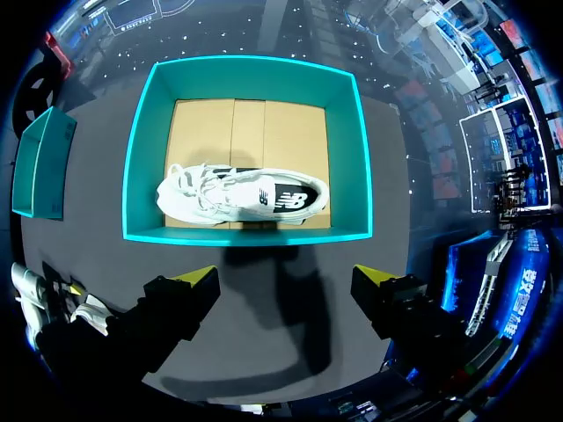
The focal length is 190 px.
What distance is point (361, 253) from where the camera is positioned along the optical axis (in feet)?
1.360

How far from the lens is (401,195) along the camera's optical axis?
0.457m

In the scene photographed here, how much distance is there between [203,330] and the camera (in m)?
0.324

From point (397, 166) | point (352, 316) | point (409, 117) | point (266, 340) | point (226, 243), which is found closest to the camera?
point (226, 243)

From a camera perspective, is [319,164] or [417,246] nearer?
[319,164]

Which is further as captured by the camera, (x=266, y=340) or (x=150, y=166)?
(x=266, y=340)

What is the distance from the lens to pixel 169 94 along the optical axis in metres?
0.290

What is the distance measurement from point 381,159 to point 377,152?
0.021m

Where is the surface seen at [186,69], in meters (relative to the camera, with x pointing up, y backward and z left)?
(0.240, -0.236, 0.177)

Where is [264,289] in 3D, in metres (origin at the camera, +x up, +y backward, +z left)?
(-0.183, -0.361, 0.044)

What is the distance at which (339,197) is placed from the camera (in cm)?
35.9

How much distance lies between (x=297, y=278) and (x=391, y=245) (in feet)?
0.899

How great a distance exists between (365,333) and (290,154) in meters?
0.537

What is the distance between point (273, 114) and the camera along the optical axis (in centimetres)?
37.8

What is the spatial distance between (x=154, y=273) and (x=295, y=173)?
1.182 ft

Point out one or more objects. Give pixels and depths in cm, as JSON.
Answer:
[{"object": "box", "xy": [142, 158], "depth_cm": 23.0}]

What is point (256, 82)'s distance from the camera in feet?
1.006

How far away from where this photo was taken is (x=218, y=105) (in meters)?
0.352
